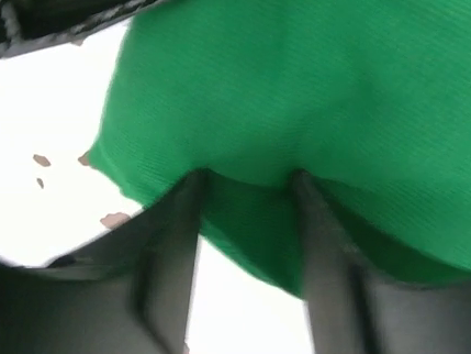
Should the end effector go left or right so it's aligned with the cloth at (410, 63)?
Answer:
Right
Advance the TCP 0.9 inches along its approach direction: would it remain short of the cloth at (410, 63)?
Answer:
No
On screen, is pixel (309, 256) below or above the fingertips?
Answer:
Below
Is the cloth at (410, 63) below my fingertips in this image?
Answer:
No
